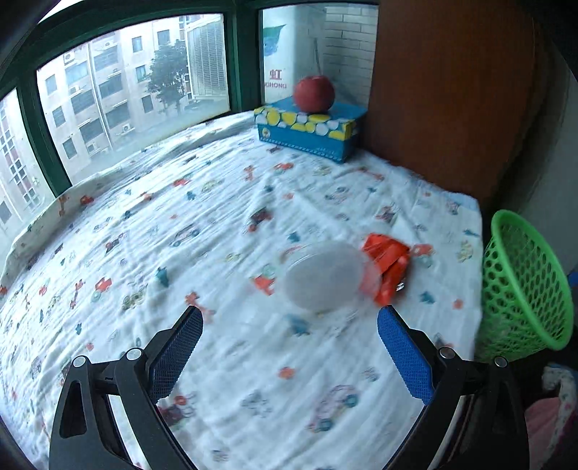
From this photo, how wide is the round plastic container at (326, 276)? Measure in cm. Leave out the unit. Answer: 8.7
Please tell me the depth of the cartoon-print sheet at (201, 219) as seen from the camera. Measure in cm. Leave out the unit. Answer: 31.5
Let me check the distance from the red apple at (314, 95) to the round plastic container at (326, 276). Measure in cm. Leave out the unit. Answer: 35.2
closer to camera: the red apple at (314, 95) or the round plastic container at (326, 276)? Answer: round plastic container
